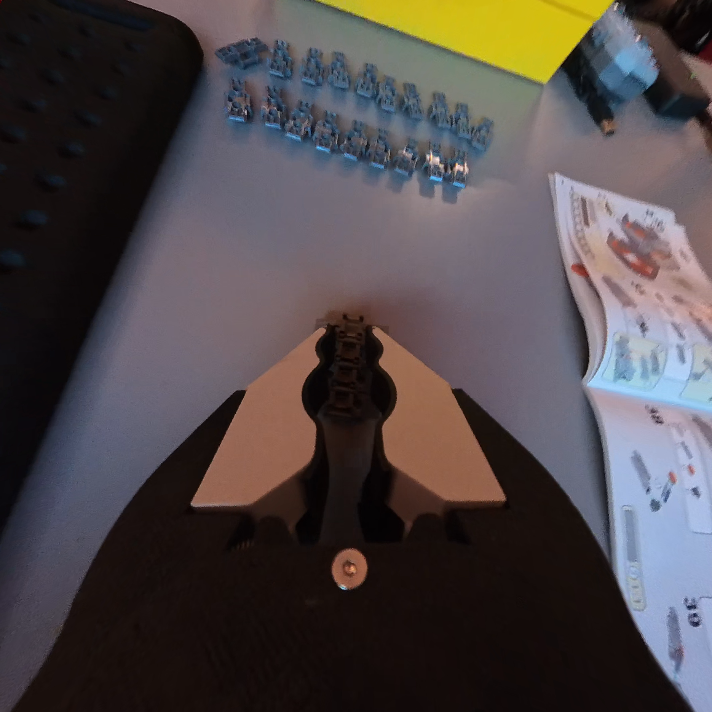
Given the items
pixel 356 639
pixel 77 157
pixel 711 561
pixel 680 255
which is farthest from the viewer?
pixel 680 255

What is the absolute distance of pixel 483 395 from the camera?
176 mm

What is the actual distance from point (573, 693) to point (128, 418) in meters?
0.158

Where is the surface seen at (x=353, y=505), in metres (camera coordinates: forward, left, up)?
(0.141, 0.001, -0.069)

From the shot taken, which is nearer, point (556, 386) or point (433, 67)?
point (556, 386)

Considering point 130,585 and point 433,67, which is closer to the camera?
point 130,585

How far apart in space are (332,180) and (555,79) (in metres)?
0.298

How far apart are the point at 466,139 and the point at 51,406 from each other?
1.037 ft

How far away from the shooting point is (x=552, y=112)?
0.292 meters

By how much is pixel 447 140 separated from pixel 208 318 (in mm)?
229

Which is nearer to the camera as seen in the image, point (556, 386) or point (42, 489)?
point (42, 489)

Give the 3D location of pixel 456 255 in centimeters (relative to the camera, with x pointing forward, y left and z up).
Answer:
(20.7, -6.8, 6.8)

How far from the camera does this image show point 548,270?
221 mm

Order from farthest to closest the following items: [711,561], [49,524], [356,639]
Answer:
[711,561], [49,524], [356,639]

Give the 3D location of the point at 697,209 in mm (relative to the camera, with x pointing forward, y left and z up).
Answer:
(292, -325, 138)

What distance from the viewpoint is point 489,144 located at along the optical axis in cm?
24.6

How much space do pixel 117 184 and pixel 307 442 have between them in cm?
16.7

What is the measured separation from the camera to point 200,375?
0.145 metres

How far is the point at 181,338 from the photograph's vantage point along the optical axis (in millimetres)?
149

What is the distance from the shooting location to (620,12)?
0.975ft

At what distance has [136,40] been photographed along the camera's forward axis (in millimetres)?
177

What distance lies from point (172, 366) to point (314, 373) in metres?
0.084

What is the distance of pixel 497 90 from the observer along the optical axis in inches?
11.17
